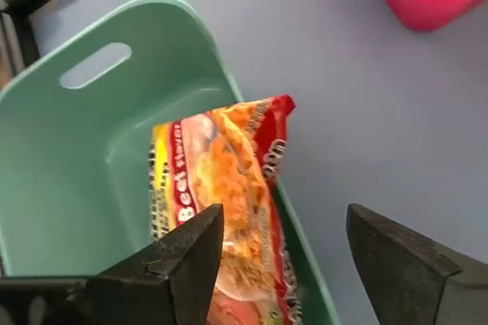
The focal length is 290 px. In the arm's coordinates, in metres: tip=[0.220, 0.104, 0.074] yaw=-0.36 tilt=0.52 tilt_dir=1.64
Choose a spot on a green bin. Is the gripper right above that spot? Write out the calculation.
Green bin: at (64, 136)
Spot straight below the gripper: (305, 209)
Gap right in the picture ≈ -0.156 m
Gap up in the picture ≈ 0.048 m
Picture right, in the arm's axes = (cos(yaw), sin(yaw)) = (cos(-0.36), sin(-0.36)) = (0.936, -0.352)
Picture up, in the arm's axes = (-sin(yaw), cos(yaw)) = (0.352, 0.936)
Move = gap right × picture right + gap up × picture up = -0.156 × (0.936, -0.352) + 0.048 × (0.352, 0.936) = (-0.129, 0.100) m
Target = tip + move = (0.220, 0.104) + (-0.129, 0.100) = (0.091, 0.204) m
Length of the move = √((-0.129)² + 0.100²) = 0.163 m
Lined up (within 0.02 m)? 0.163 ≥ 0.02, so no
